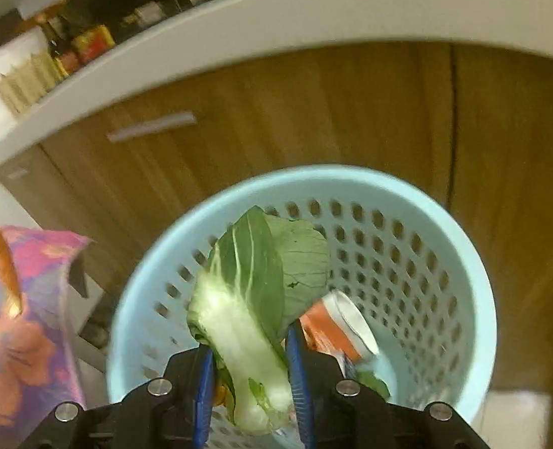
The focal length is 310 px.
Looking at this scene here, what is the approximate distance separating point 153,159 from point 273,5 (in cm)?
25.4

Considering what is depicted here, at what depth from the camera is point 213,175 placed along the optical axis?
35.4 cm

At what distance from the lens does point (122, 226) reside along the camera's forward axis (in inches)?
20.95

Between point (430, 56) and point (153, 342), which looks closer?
point (430, 56)

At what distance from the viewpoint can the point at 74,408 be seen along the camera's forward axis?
0.056 metres

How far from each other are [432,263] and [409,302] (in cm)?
7.1

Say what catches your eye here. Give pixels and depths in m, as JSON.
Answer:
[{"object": "bok choy leaf", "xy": [257, 309], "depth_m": 0.103}, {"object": "orange-and-white wrapper", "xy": [339, 320], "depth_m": 0.341}, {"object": "basket", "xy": [431, 250], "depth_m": 0.209}]

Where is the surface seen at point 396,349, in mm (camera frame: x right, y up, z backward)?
(146, -144, -327)

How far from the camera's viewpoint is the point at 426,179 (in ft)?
0.851

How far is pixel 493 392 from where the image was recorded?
55.1 cm

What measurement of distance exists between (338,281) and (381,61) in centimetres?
23.9

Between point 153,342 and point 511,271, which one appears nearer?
point 153,342

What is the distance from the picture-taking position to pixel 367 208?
0.257m

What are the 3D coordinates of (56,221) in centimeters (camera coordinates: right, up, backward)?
(-56.6, 2.2, -65.6)

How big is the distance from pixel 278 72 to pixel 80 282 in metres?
0.455

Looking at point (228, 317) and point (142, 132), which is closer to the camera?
point (228, 317)

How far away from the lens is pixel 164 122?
0.983ft

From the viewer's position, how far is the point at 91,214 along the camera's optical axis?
1.800 feet
